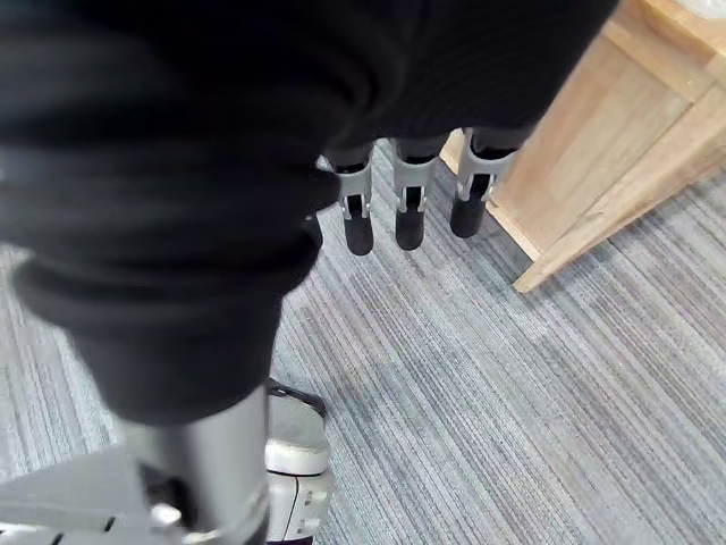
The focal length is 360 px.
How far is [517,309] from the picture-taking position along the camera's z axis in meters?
0.545

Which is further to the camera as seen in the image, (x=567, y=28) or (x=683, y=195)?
(x=683, y=195)

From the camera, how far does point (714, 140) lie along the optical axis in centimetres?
27.2

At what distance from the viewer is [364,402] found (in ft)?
1.741

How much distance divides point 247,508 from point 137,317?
7.9 centimetres

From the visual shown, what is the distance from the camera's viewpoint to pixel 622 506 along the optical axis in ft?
1.547

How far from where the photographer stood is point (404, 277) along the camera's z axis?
569mm

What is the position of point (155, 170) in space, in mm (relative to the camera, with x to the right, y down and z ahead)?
(-27, -17, 52)

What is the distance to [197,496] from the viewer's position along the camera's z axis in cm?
9.9

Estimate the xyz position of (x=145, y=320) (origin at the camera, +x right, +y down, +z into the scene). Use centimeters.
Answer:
(-3.7, 0.6, 6.6)

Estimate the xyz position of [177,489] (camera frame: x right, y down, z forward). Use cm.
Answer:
(-4.5, 5.4, 9.7)

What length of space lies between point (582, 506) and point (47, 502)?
0.586m

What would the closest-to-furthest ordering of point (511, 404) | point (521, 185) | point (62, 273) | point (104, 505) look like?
1. point (62, 273)
2. point (104, 505)
3. point (521, 185)
4. point (511, 404)

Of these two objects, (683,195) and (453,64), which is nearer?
(453,64)

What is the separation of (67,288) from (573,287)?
62.4 cm

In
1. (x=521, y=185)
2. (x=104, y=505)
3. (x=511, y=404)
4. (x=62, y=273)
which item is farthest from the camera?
(x=511, y=404)

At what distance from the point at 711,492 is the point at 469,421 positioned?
0.326 meters

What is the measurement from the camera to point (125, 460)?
17.0 cm

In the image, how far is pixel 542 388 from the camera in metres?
0.517

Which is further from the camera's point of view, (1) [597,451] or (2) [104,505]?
(1) [597,451]

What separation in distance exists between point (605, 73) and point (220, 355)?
1.148 feet

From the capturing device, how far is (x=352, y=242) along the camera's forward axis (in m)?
0.180

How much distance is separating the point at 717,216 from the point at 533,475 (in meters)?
0.498
